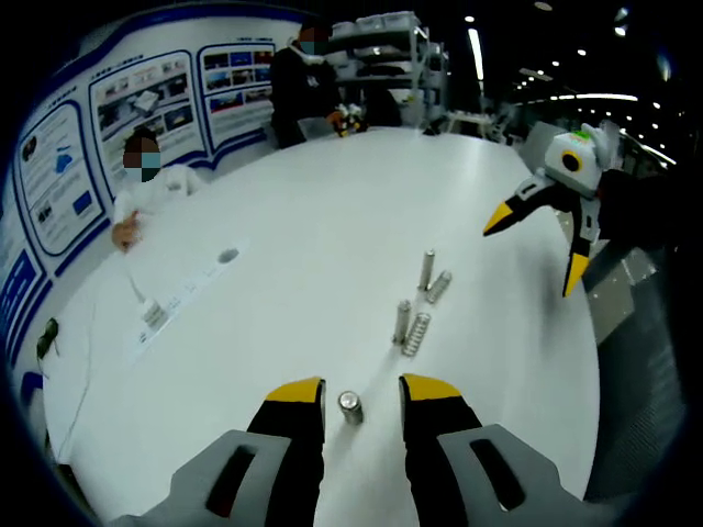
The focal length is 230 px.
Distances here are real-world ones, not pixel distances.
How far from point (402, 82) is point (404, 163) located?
6.175ft

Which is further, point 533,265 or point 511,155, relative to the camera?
point 511,155

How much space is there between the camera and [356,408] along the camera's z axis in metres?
0.140

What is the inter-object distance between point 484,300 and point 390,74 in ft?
7.696

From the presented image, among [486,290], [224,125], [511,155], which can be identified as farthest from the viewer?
[224,125]

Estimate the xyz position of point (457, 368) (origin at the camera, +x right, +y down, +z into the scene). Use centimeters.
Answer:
(9.9, 9.9, 20.2)

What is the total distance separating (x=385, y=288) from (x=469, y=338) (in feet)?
0.398

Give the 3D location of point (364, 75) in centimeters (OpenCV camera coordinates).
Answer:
(6.4, -193.8, 173.4)

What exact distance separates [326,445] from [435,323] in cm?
17.0

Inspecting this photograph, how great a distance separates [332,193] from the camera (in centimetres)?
53.0

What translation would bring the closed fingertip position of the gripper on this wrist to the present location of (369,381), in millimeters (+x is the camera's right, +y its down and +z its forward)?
(8, 47, 87)

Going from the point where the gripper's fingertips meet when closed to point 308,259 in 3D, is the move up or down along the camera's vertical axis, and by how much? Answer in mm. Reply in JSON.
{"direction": "up", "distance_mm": 73}

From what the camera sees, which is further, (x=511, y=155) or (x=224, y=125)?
(x=224, y=125)

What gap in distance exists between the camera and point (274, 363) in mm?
218

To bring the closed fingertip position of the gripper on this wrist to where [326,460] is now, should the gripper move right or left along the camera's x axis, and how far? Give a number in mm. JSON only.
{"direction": "left", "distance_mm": 29}

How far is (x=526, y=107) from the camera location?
3541 mm

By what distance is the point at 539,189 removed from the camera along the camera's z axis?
0.687ft

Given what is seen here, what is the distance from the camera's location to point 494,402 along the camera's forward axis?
6.61 inches

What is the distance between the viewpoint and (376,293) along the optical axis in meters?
0.287

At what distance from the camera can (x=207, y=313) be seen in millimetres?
270

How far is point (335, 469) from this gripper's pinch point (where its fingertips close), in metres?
0.111

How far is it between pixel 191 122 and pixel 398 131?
1.666 meters

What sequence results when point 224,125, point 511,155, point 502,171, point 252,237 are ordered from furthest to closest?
point 224,125 → point 511,155 → point 502,171 → point 252,237

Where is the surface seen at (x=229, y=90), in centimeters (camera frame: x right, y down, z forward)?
(-116.1, -161.4, 139.7)

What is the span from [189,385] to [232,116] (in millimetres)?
2290

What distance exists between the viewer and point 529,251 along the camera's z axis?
0.329 meters

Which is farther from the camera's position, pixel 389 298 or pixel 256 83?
pixel 256 83
